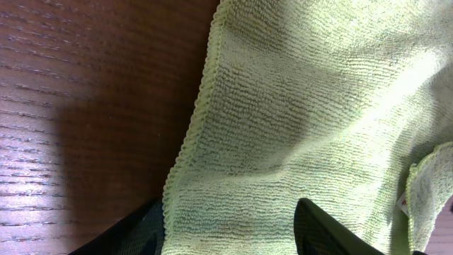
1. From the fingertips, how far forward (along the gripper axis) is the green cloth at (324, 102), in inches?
1.8
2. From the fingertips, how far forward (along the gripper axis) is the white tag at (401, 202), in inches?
2.6
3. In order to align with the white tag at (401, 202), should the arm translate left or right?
right
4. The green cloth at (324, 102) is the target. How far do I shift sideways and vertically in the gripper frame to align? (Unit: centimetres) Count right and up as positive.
[+5.3, +3.0]
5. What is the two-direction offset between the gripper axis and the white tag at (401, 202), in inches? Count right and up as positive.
[+5.5, -2.4]
